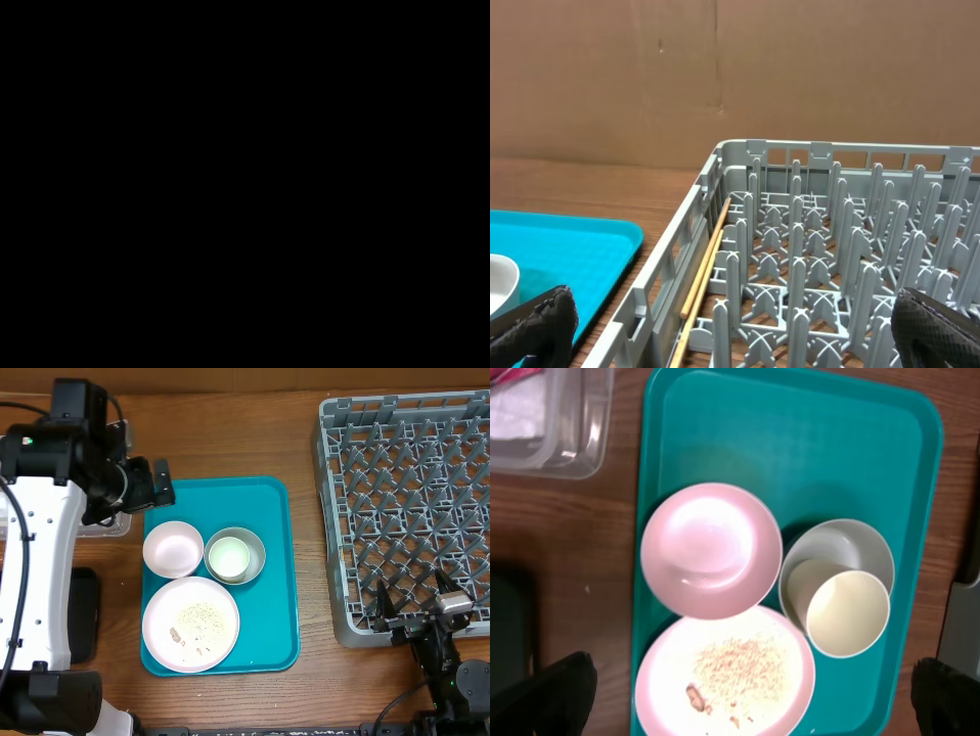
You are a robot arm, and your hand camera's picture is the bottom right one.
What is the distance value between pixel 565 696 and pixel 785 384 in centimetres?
31.5

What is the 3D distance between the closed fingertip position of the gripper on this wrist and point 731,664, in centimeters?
27.3

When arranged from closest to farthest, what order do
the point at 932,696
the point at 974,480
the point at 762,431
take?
the point at 932,696, the point at 762,431, the point at 974,480

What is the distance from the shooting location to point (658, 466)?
310 mm

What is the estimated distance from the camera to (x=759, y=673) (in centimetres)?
36.1

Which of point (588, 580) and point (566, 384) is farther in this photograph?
point (588, 580)

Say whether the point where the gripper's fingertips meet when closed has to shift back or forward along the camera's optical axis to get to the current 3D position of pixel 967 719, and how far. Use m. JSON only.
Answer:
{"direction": "back", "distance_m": 0.026}

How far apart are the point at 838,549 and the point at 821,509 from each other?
45mm

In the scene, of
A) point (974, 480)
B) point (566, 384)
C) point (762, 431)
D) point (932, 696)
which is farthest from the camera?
point (974, 480)

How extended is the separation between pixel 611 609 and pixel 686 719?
14.3 centimetres

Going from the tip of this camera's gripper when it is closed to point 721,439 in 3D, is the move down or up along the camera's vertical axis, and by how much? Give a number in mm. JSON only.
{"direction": "up", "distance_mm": 140}

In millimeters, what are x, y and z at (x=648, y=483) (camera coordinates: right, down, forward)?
(-77, -62, 304)

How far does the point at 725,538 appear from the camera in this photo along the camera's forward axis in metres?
0.324

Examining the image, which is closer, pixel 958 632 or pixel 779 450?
pixel 779 450

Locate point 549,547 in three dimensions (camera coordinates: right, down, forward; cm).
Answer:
(-16.8, -0.4, 31.0)

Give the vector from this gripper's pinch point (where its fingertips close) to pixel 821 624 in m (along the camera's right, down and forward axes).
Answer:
(0.075, 0.033, 0.207)

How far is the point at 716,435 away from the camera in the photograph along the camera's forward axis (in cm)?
31.3

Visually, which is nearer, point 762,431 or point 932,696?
point 932,696

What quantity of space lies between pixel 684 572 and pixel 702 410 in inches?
6.00

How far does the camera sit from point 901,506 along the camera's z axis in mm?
359

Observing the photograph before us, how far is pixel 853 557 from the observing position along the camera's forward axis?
1.127 feet

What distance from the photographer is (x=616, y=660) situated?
34.1cm

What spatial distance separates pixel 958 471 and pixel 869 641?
0.237 metres

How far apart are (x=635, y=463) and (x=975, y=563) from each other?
385mm

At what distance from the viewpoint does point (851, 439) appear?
0.335 metres

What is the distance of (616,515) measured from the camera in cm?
31.5

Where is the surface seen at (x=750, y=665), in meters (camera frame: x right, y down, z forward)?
(0.017, 0.123, 0.357)
